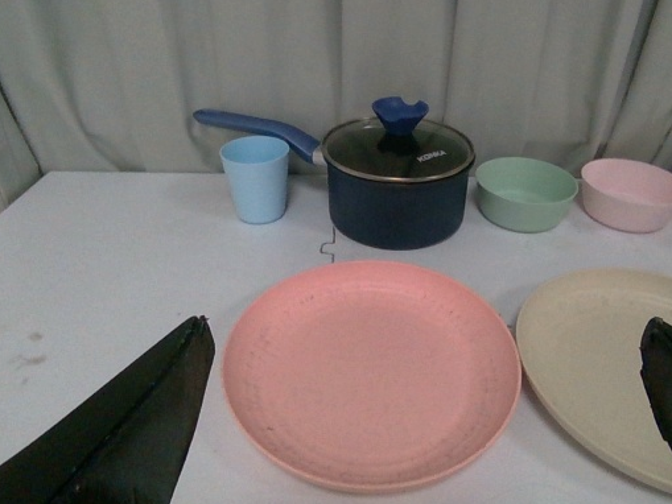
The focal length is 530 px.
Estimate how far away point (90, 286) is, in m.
0.516
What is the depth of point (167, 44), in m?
0.595
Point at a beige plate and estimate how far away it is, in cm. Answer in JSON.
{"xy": [584, 321], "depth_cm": 47.0}
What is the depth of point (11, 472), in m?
0.063
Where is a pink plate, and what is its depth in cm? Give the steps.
Position in the image: (372, 371)
Endpoints: (223, 376), (520, 376)
Size in pixels = 520 - 223 = 297 px
Physical size: about 21.7 cm
Depth = focal length * physical size / size in pixels = 530 * 21.7 / 297 = 38.7 cm
